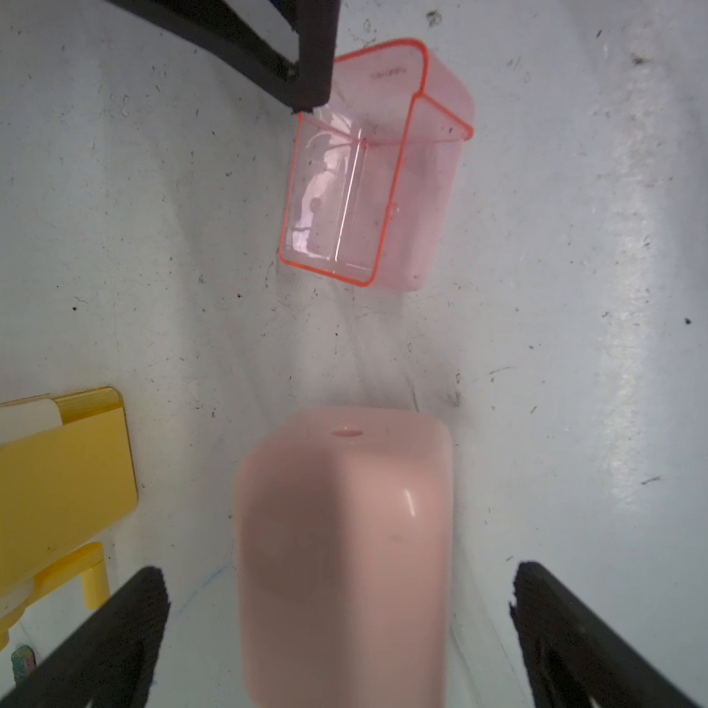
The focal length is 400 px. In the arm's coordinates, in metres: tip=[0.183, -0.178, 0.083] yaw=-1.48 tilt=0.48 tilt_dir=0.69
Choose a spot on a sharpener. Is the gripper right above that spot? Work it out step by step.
Sharpener: pixel (341, 521)
Spot straight below the gripper: (318, 578)
Gap right in the picture ≈ 0.007 m
Gap up in the picture ≈ 0.017 m
Picture right, in the arm's axes = (cos(yaw), sin(yaw)) = (cos(-1.48), sin(-1.48)) = (0.091, -0.996)
Picture up, in the arm's axes = (-sin(yaw), cos(yaw)) = (0.996, 0.091)
Move = gap right × picture right + gap up × picture up = 0.007 × (0.091, -0.996) + 0.017 × (0.996, 0.091) = (0.018, -0.005) m
New position = tip + move = (0.183, -0.178) + (0.018, -0.005) = (0.201, -0.183) m
Distance to move = √(0.018² + (-0.005)²) = 0.019 m
Lined up (within 0.02 m)? 0.019 < 0.02, so yes
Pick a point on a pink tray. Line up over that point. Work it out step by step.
Pink tray: pixel (357, 202)
Spot straight below the gripper: (318, 578)
Gap right in the picture ≈ -0.004 m
Gap up in the picture ≈ 0.101 m
Picture right, in the arm's axes = (cos(yaw), sin(yaw)) = (cos(-1.48), sin(-1.48)) = (0.091, -0.996)
Picture up, in the arm's axes = (-sin(yaw), cos(yaw)) = (0.996, 0.091)
Move = gap right × picture right + gap up × picture up = -0.004 × (0.091, -0.996) + 0.101 × (0.996, 0.091) = (0.100, 0.013) m
New position = tip + move = (0.183, -0.178) + (0.100, 0.013) = (0.283, -0.165) m
Distance to move = √(0.100² + 0.013²) = 0.101 m
Already lined up (within 0.02 m)? 0.101 ≥ 0.02, so no
